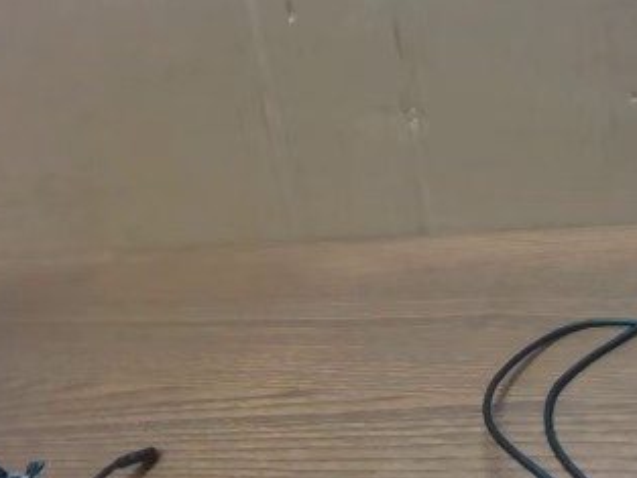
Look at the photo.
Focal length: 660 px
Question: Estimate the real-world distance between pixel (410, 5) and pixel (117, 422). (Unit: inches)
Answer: I'd say 16.3 inches.

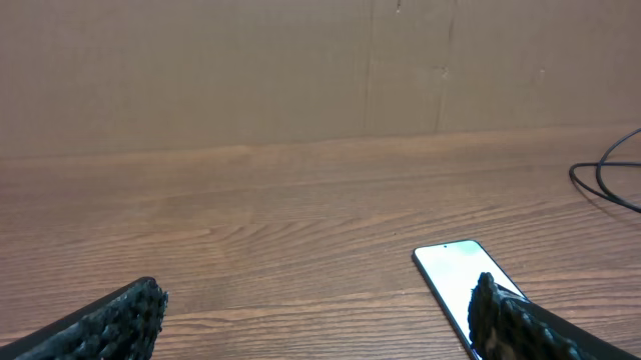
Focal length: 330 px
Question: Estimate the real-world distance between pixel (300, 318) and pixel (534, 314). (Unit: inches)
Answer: I'd say 9.4 inches.

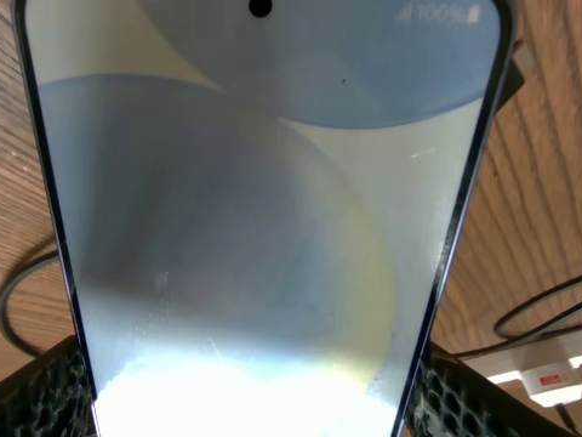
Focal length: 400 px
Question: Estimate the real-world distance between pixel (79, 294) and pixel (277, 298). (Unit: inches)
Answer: I'd say 1.6 inches.

